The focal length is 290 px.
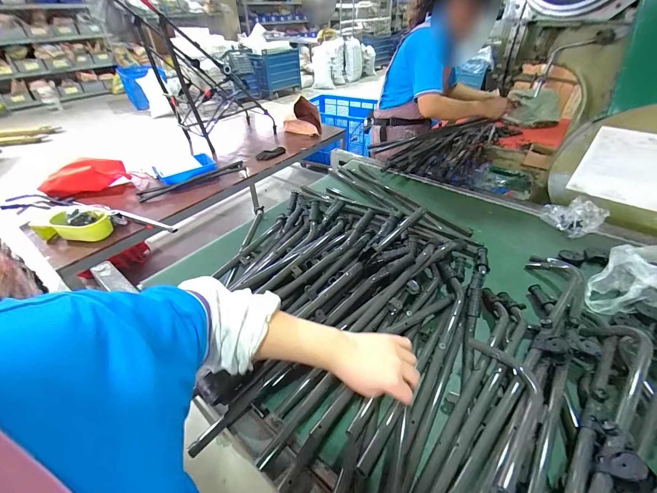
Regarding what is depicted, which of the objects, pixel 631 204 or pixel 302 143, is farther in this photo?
pixel 302 143

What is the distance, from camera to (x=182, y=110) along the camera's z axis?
189.9 cm

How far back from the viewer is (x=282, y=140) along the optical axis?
2.289m

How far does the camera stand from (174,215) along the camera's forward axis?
1.396 metres

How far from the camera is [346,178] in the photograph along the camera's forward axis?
45.27 inches

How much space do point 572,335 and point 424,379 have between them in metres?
0.317

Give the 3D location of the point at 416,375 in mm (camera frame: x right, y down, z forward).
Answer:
(120, 175, 393)

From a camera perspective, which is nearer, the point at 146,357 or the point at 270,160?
the point at 146,357

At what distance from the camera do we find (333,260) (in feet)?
2.375

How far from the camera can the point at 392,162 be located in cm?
122.7

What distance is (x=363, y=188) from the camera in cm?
114.4

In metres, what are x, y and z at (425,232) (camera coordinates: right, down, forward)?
(0.296, -0.042, 0.886)

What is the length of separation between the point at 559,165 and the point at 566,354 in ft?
2.520

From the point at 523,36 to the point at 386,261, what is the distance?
995 mm

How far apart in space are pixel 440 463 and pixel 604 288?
626mm

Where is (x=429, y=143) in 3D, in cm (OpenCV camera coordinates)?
(46.1, -46.9, 131.6)

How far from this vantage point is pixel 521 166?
4.208ft

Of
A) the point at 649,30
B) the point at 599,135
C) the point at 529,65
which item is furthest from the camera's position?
the point at 529,65

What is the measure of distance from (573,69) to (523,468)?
1.313m

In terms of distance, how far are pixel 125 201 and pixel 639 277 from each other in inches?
80.40

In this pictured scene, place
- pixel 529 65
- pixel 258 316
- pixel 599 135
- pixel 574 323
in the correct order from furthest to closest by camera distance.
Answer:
pixel 529 65
pixel 599 135
pixel 574 323
pixel 258 316

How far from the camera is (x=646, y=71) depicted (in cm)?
77.9
